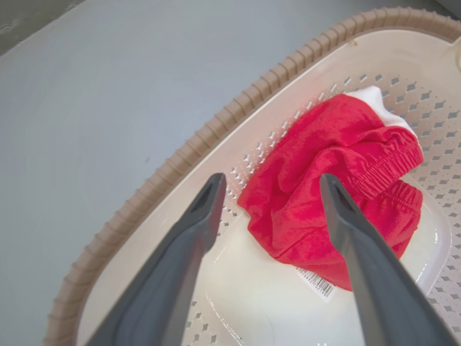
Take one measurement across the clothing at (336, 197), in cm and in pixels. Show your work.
True span: about 14.0 cm
Endpoints: (268, 253), (414, 134)
Span in pixels = sqrt((414 - 268)^2 + (253 - 134)^2) = 188 px
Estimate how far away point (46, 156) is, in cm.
26.5
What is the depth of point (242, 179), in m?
0.189
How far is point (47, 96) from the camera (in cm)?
28.6
